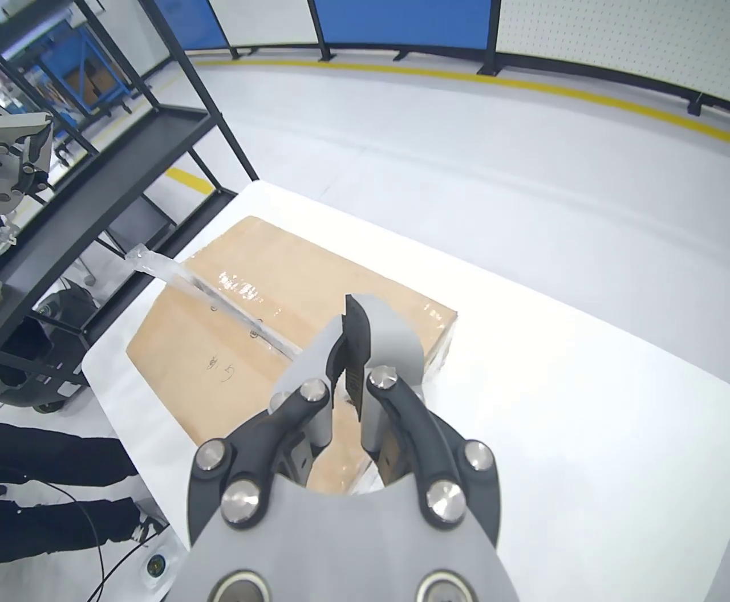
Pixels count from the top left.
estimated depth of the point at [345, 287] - 28.4 cm
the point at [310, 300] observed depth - 27.6 cm
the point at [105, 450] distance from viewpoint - 77.0 cm
